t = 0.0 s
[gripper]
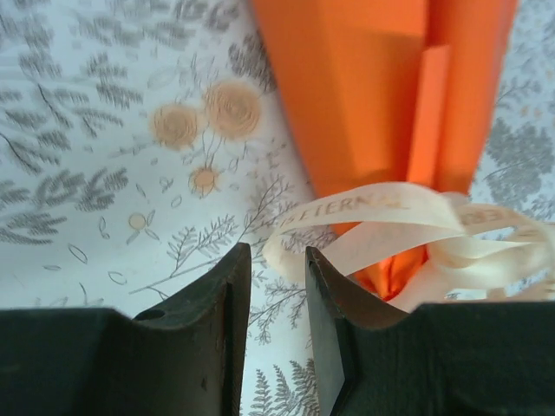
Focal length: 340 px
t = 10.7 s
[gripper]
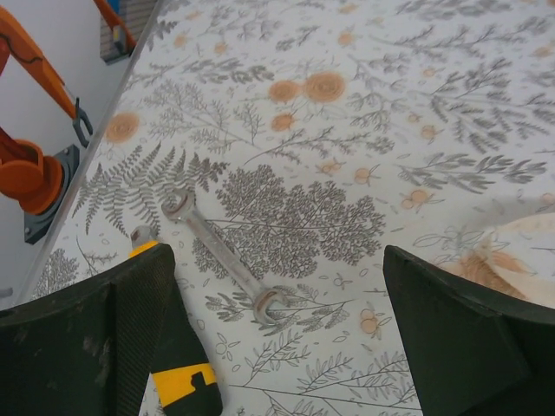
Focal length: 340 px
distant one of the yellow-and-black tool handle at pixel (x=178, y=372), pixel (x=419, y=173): pixel (x=419, y=173)
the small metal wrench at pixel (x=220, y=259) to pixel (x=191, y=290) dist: 1.3 in
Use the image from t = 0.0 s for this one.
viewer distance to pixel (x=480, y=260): 6.9 in
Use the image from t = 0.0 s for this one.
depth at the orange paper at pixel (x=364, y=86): 7.3 in
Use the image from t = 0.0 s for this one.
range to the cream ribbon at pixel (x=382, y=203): 7.0 in
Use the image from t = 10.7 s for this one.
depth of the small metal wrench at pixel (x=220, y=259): 10.7 in
